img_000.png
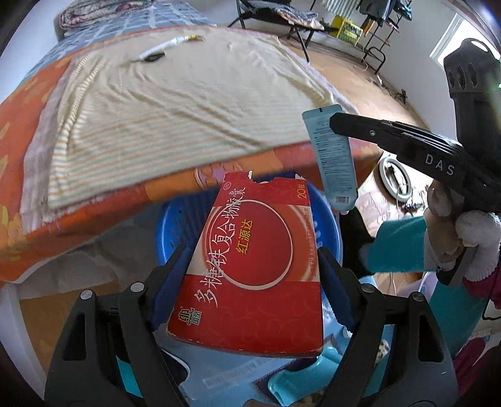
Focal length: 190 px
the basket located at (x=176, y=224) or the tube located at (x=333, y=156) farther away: basket
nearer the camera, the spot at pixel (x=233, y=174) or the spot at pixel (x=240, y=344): spot at pixel (x=240, y=344)
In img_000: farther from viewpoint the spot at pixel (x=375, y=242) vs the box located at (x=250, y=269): spot at pixel (x=375, y=242)
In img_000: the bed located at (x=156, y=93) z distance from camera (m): 0.228
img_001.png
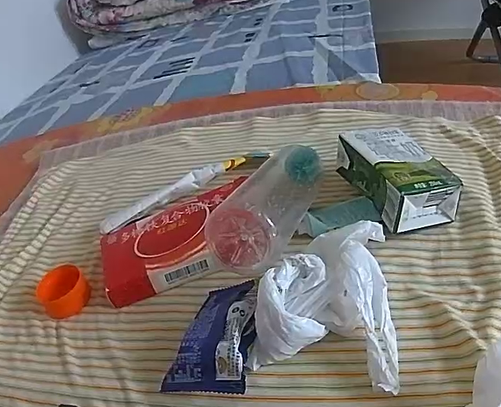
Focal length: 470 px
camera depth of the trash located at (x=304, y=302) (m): 0.290
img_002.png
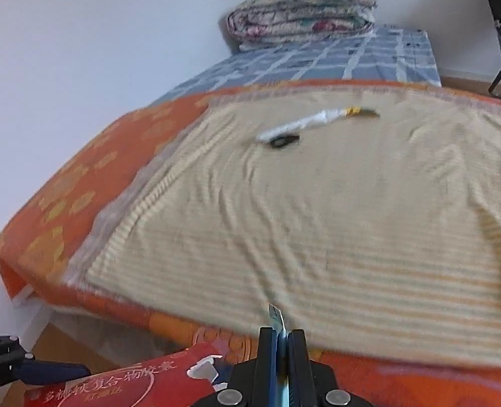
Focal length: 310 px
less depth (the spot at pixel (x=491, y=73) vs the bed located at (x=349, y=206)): bed located at (x=349, y=206)
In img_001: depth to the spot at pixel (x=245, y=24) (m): 1.265
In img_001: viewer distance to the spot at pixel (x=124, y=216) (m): 0.453
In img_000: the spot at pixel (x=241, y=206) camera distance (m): 0.136
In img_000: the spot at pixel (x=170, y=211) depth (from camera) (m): 0.235
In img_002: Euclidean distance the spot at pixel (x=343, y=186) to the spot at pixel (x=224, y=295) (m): 0.176
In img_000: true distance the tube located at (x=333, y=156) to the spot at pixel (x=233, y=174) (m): 0.093
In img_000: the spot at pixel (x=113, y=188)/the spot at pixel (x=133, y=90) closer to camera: spot at pixel (x=113, y=188)
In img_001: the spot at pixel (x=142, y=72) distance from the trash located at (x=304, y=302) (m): 0.933
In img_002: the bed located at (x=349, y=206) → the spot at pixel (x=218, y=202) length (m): 0.154
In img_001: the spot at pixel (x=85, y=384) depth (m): 0.316
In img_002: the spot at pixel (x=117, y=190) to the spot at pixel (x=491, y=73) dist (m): 1.996
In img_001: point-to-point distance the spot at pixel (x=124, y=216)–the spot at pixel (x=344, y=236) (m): 0.234
